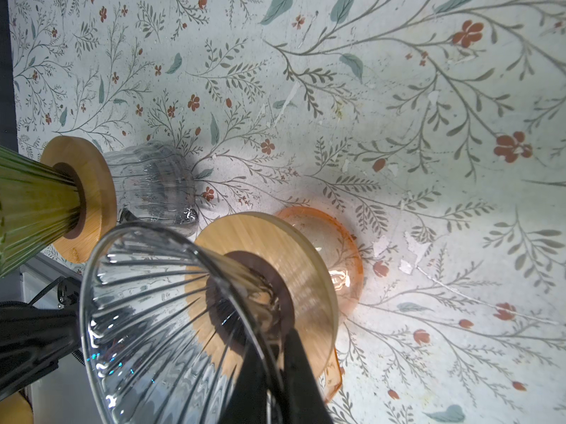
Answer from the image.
Let me know the depth of the spot at (30,82). (in centimetres) Answer: Approx. 40.5 centimeters
At what distance from the camera does the spot at (351,120) appear? (in centimetres) Answer: Approx. 19.6 centimeters
The spot at (286,319) — depth? (in centimetres) Answer: Approx. 13.0 centimeters
Looking at this photo, what's the depth of the spot at (405,134)? (in centimetres) Answer: Approx. 18.1 centimeters
Order the spot at (111,317) and the spot at (458,76) by distance to the camera: which is closest? Answer: The spot at (111,317)
Say the depth of the spot at (102,205). (in centimetres) Answer: Approx. 17.5 centimeters
